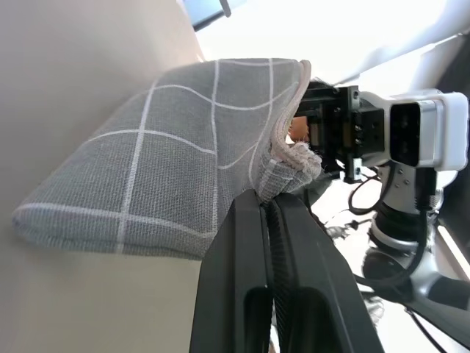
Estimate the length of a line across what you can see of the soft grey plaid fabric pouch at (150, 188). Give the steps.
Real size: about 13.2 cm
Endpoints: (64, 248), (309, 78)
Apparent size = sqrt((309 - 64)^2 + (248 - 78)^2) = 298 px
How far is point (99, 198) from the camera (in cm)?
10.5
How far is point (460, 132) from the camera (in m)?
0.163
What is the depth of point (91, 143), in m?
0.126
